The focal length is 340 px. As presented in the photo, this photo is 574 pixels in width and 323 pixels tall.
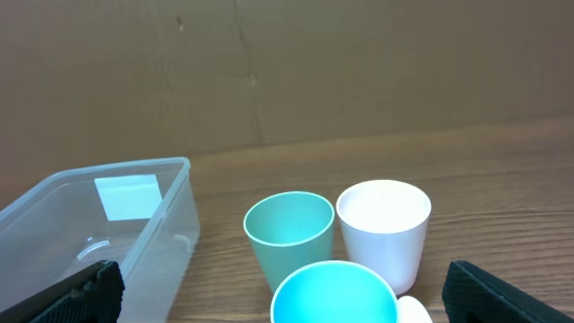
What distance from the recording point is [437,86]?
0.57 meters

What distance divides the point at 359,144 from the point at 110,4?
1.553 ft

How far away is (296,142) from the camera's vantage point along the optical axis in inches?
24.80

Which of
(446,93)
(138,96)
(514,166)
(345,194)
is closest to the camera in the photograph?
(345,194)

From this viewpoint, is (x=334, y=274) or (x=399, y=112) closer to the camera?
(x=334, y=274)

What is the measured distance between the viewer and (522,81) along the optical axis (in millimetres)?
554

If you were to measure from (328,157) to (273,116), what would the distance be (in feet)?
0.42

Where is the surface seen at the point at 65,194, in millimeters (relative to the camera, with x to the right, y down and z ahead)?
(-274, 41, 410)

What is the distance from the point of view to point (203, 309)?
1.051ft

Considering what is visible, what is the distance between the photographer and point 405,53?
0.55 meters

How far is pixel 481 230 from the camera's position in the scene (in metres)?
0.36

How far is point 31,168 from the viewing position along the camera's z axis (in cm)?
69.7

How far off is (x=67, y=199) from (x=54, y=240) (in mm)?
52

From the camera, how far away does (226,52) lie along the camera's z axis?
56.3cm

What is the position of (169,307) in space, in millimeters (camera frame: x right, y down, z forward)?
(-113, 142, 326)

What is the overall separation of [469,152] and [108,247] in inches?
20.55

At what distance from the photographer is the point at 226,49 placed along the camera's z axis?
0.56m

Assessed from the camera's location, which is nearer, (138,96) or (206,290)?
(206,290)

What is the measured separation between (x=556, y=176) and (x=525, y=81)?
203 mm

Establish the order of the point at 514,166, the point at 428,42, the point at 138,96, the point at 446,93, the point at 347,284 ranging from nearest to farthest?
the point at 347,284 → the point at 514,166 → the point at 428,42 → the point at 446,93 → the point at 138,96

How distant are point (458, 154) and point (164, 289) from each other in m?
0.44

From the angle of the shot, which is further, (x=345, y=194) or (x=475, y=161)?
(x=475, y=161)

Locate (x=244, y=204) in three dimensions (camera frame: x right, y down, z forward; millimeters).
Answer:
(-60, 60, 473)
